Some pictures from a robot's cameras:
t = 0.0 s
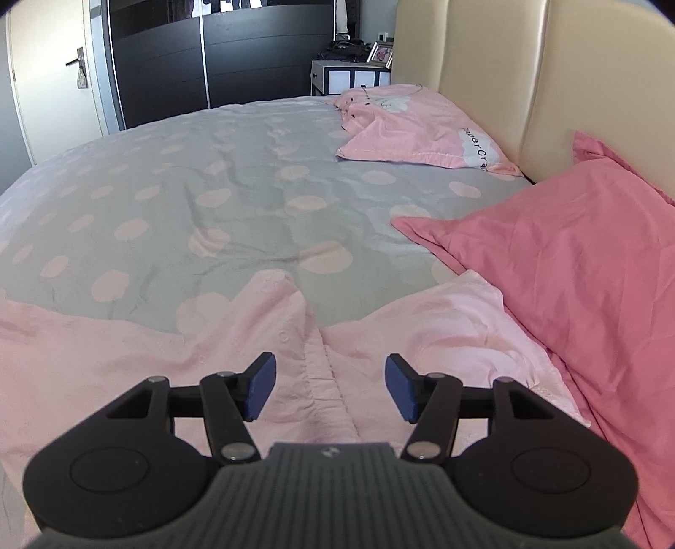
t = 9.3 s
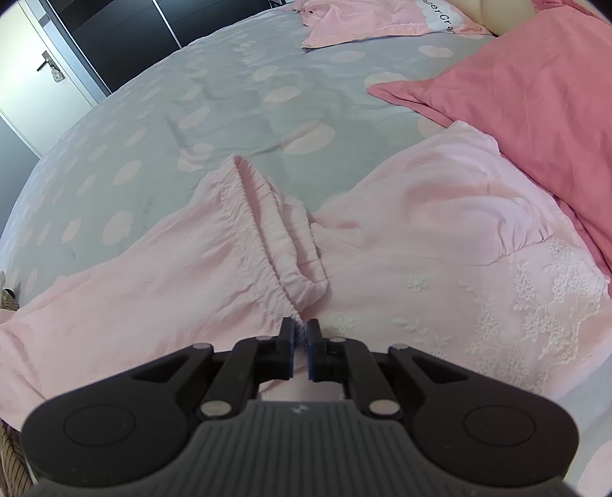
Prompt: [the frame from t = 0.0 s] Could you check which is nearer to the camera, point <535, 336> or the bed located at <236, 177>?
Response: point <535, 336>

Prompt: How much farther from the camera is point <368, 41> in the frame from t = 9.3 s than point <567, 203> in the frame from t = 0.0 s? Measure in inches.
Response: 5.4

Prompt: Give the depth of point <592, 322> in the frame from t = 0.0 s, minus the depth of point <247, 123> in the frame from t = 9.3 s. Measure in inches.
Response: -6.0

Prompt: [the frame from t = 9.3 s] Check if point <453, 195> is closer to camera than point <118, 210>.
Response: Yep.

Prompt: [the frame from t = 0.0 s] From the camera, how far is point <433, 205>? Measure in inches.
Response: 21.2

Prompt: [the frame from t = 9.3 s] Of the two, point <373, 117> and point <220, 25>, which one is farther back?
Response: point <220, 25>

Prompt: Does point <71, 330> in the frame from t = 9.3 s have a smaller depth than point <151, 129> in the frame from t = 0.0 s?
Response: Yep.

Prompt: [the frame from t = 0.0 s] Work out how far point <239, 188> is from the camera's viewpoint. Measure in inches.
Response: 22.8

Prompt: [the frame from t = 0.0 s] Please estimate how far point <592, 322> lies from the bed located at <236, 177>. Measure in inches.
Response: 25.9

